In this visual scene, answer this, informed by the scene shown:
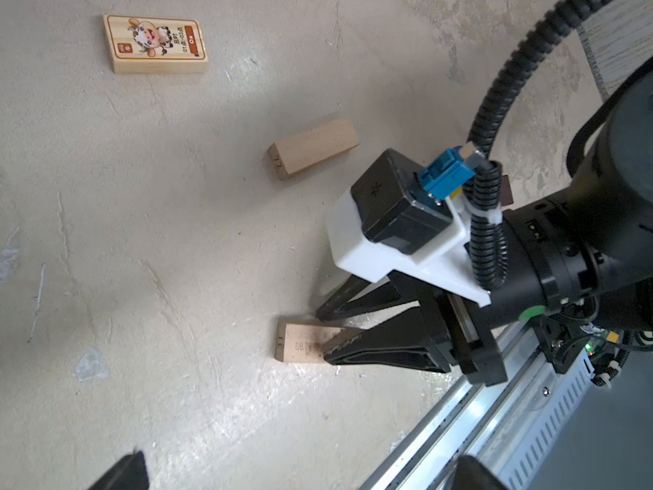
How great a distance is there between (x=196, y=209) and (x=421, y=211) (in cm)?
15.9

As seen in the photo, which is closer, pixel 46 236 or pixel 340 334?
pixel 46 236

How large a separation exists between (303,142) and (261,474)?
0.728ft

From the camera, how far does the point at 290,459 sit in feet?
0.81

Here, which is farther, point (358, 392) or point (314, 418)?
point (358, 392)

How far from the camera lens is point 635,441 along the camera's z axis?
1.581ft

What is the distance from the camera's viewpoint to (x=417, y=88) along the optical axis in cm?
36.0

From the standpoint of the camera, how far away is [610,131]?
13.5cm

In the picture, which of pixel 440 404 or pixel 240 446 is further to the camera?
pixel 440 404

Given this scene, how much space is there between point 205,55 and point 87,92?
7.8 centimetres

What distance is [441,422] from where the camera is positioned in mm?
322

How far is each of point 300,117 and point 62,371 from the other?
22.9 centimetres

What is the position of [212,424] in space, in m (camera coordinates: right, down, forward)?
(-0.075, 0.109, 0.222)

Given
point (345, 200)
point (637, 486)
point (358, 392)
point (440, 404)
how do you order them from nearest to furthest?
point (345, 200), point (358, 392), point (440, 404), point (637, 486)

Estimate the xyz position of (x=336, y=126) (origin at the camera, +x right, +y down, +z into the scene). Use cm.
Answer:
(0.6, -9.0, 28.2)

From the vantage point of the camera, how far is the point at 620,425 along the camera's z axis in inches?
18.51

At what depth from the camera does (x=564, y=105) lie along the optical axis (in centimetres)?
50.9

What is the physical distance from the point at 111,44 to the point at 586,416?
0.58 metres

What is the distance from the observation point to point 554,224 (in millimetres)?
197

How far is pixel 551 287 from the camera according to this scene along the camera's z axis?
192mm

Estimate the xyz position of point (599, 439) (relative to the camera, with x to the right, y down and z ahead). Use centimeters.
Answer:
(32.2, 21.5, 44.3)

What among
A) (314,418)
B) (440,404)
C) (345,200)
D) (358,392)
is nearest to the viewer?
(345,200)

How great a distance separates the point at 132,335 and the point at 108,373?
23 millimetres
